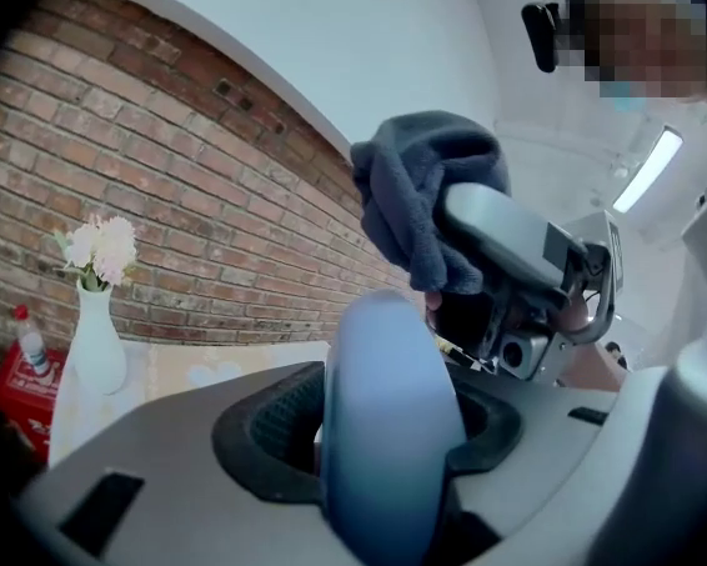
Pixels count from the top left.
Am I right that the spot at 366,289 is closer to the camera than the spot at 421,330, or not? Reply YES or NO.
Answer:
NO
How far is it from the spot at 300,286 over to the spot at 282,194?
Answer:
38.8 centimeters
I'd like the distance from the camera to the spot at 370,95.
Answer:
43.7 centimeters
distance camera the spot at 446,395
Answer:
6.1 centimeters
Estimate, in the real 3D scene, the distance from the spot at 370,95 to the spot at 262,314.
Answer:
88.3 centimeters
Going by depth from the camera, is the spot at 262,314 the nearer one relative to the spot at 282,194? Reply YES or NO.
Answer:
NO
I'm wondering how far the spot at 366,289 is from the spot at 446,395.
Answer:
111.6 centimeters
